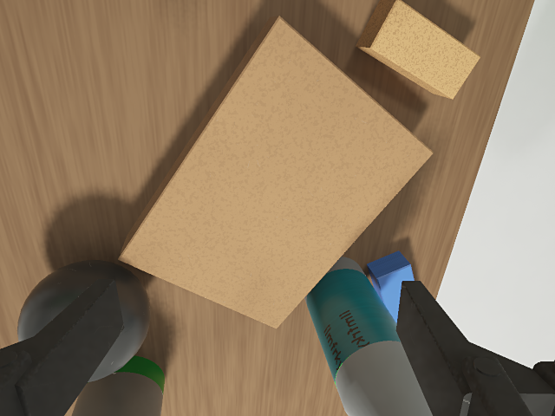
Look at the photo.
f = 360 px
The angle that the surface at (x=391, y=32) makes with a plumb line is 90 degrees.
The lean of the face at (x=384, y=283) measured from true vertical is 89 degrees.
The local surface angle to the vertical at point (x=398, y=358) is 2 degrees.
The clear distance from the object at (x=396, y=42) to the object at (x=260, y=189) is 0.7 inches.
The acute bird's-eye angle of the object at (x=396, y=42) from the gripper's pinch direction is 28 degrees.
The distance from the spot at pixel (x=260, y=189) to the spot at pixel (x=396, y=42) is 4.0 inches.
